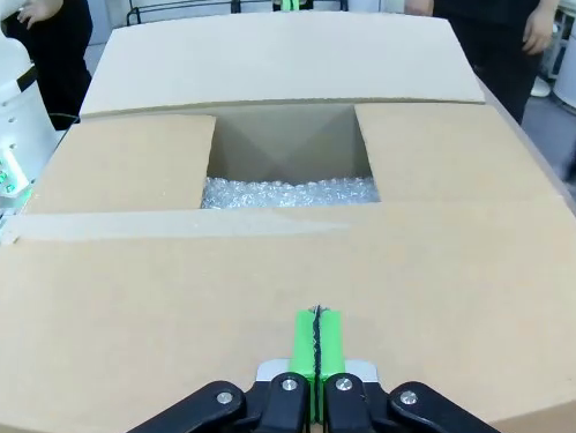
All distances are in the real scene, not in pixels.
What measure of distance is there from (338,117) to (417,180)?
0.346ft

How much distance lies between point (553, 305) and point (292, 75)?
250 mm

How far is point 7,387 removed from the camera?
143 mm

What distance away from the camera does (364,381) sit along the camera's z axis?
108mm

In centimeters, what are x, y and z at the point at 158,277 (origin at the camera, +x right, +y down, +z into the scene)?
(-5.9, 2.8, 18.4)

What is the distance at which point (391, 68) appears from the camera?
32.1cm

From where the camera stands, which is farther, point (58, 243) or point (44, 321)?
point (58, 243)

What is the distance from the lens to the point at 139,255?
0.20 metres

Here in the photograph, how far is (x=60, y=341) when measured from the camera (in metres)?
0.16

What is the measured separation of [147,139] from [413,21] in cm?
27.1

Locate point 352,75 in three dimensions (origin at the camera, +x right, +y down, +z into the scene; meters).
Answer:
(0.052, -0.113, 0.320)

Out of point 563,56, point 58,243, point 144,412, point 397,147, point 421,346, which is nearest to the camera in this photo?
point 144,412

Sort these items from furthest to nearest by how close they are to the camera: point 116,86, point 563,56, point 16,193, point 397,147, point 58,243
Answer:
point 563,56, point 16,193, point 116,86, point 397,147, point 58,243

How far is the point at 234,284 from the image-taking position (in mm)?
184

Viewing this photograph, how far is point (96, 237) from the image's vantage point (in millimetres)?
208

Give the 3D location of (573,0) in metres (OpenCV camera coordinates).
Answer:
(2.067, -1.579, 2.227)

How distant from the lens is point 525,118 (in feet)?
7.30

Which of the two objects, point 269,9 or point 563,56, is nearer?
point 563,56

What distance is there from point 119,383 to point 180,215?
0.10m

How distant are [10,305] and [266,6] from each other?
4.00m

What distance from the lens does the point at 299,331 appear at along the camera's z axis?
131 millimetres

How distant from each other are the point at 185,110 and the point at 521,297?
0.26m

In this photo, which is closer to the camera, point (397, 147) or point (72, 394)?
point (72, 394)
